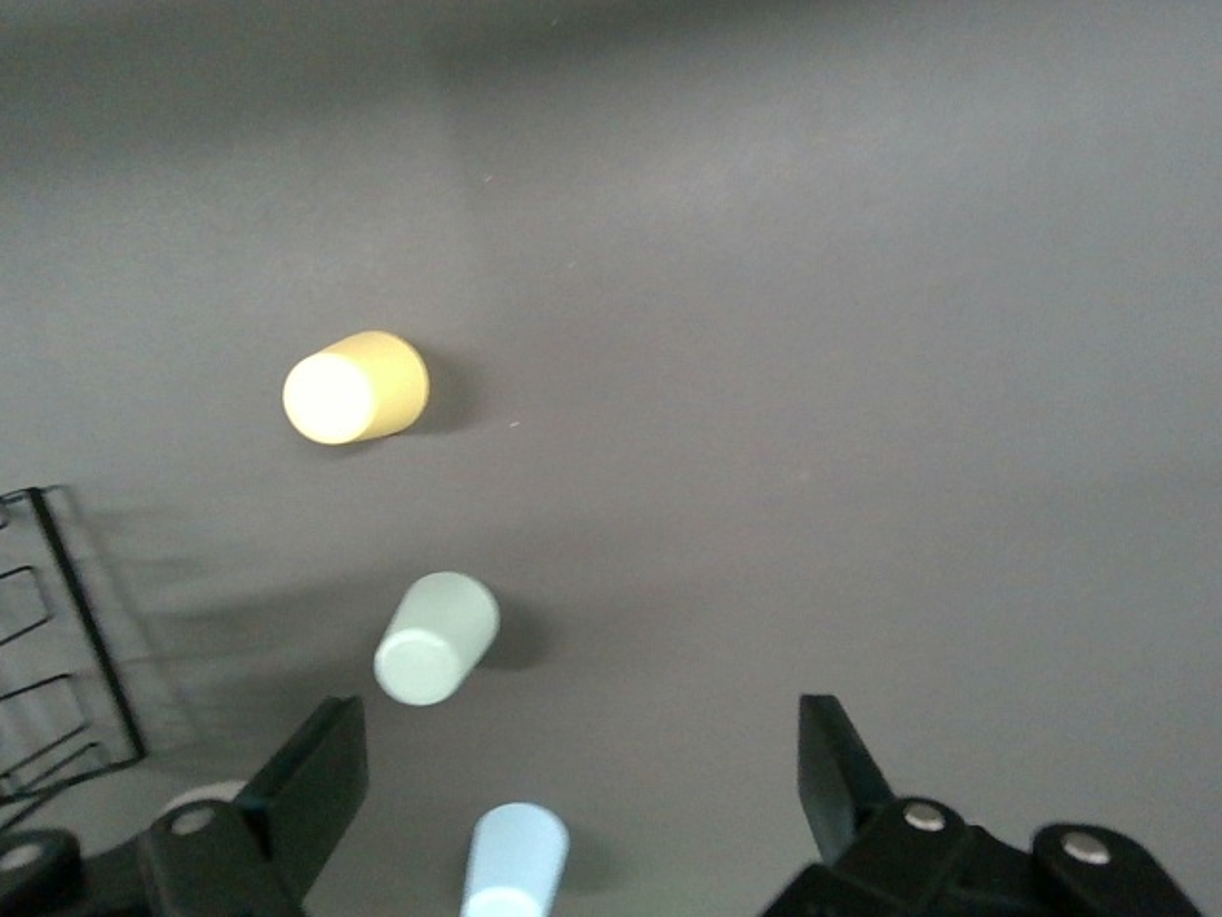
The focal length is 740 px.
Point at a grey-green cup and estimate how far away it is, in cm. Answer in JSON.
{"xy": [434, 639], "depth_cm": 49.2}
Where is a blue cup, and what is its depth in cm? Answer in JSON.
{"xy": [518, 860], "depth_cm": 55.2}
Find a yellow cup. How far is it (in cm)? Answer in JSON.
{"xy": [356, 388], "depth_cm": 45.4}
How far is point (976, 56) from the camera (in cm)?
48.1
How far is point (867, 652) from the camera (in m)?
0.575
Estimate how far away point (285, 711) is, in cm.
59.8
